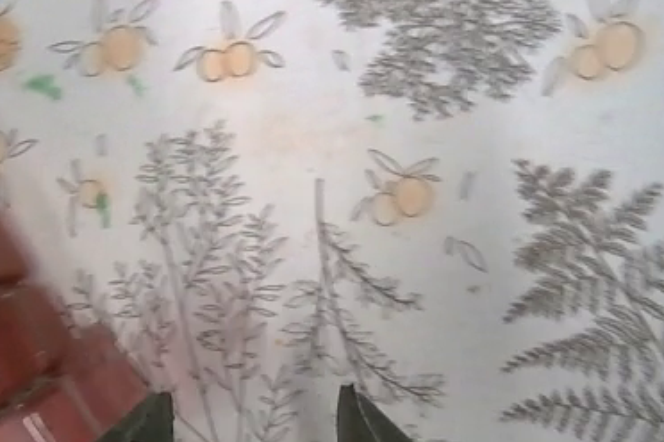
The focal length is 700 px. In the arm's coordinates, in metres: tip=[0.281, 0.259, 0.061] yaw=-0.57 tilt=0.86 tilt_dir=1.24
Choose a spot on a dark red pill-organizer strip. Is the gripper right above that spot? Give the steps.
Dark red pill-organizer strip: pixel (36, 385)
Going straight down, the gripper lands at: (302, 380)
Gap right in the image ≈ -0.067 m
Gap up in the image ≈ 0.000 m
Image right, in the arm's axes = (cos(yaw), sin(yaw)) = (cos(-0.57), sin(-0.57)) = (0.842, -0.540)
Image up, in the arm's axes = (-sin(yaw), cos(yaw)) = (0.540, 0.842)
Move = gap right * image right + gap up * image up = -0.067 * (0.842, -0.540) + 0.000 * (0.540, 0.842) = (-0.056, 0.036) m
Target = tip + move = (0.281, 0.259) + (-0.056, 0.036) = (0.225, 0.295) m
Distance to move = sqrt((-0.056)^2 + 0.036^2) = 0.067 m
Lined up (within 0.02 m)? 0.067 >= 0.02, so no
